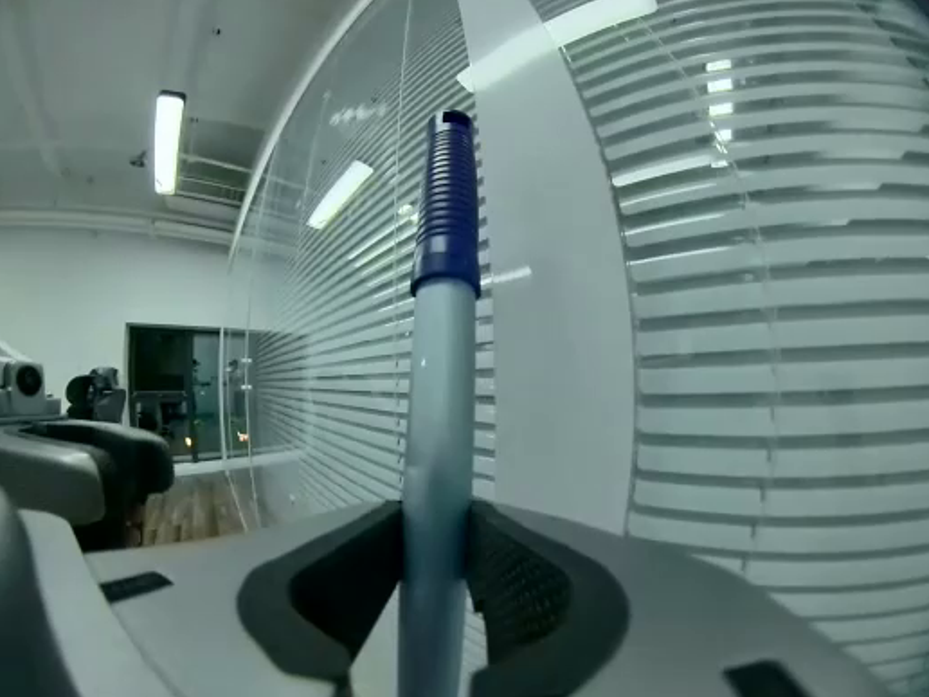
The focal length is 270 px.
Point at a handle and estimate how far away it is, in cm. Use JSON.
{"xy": [438, 451], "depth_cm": 9.7}
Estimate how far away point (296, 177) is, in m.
0.723
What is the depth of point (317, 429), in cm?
50.5
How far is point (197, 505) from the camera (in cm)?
202.8
